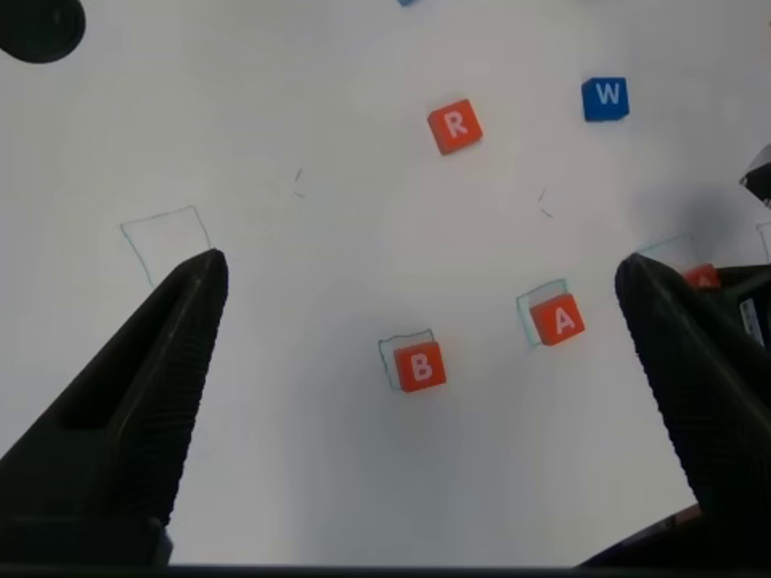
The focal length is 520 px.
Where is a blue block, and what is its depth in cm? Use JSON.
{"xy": [606, 95], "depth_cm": 39.5}
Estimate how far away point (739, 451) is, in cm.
8.3
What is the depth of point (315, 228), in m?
0.363
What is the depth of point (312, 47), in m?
0.369
